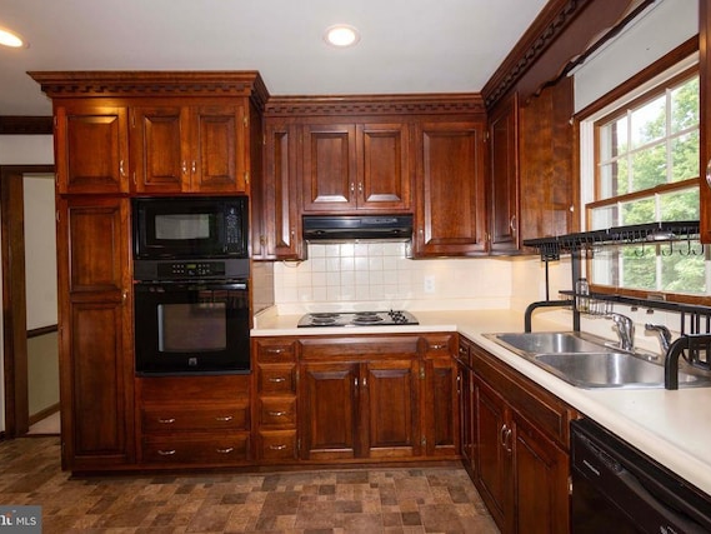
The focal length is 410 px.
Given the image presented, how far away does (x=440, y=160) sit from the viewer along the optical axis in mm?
2739

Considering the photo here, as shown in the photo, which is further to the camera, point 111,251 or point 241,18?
point 111,251

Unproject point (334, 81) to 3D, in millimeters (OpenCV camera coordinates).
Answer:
(-127, -1104, 2475)

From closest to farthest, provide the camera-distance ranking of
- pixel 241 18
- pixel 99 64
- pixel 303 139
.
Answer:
1. pixel 241 18
2. pixel 99 64
3. pixel 303 139

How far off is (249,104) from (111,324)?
151 centimetres

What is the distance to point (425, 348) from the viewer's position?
249 cm

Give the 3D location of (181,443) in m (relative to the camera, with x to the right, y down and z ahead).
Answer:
(-1.01, 1.03, 2.41)

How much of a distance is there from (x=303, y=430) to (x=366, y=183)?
1.59 meters

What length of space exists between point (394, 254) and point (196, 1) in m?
1.97

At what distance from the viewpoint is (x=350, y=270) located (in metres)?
3.10

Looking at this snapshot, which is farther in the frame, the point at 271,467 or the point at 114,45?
the point at 271,467

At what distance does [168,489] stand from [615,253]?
277cm

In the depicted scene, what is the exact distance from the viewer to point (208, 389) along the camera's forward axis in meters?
2.42

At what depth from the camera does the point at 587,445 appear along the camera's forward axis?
114 cm

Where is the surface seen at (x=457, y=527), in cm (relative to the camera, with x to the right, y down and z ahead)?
(50, 126, 201)

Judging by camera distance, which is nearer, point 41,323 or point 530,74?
point 530,74

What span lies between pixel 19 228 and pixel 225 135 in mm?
1971

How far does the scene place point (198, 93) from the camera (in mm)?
2380

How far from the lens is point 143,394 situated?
2.41 meters

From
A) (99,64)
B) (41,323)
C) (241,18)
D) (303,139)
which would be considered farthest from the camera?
(41,323)

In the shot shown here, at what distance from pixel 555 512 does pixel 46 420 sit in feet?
12.7

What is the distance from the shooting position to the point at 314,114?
8.89 ft

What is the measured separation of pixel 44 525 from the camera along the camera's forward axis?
6.79ft
